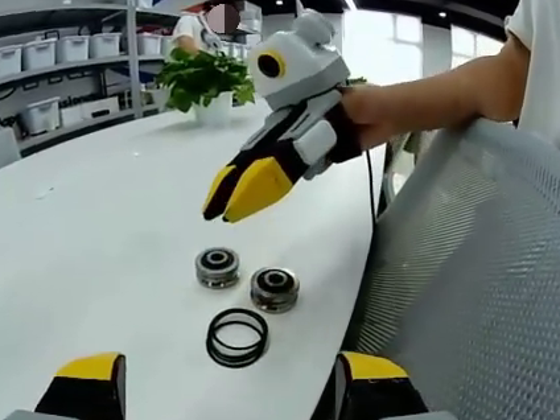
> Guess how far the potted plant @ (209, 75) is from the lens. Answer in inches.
33.5 in
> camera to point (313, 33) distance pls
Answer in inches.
8.0 in
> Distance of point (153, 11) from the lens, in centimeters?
215.7 cm
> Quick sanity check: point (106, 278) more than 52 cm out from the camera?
no
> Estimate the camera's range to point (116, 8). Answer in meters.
1.757 m
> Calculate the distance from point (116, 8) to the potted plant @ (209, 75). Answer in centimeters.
209.0 cm
